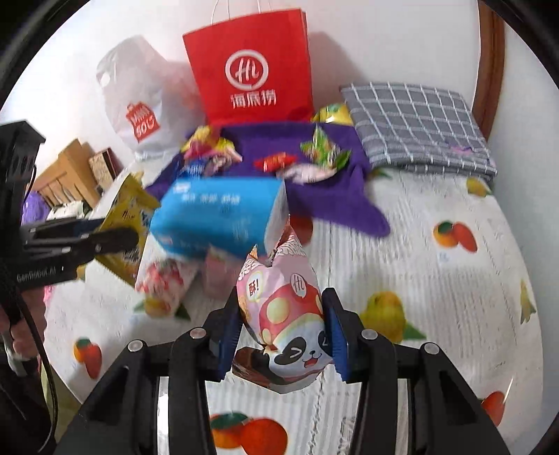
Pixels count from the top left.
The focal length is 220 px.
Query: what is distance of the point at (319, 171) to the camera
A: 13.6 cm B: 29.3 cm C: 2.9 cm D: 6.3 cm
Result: B
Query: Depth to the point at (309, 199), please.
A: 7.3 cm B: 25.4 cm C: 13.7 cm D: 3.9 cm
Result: B
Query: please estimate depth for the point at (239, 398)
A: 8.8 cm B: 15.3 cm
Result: B
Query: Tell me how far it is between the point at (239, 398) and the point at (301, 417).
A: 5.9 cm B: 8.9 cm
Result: A
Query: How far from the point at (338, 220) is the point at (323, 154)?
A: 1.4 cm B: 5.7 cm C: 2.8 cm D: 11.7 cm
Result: D
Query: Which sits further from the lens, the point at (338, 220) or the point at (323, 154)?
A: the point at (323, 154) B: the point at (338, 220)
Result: A
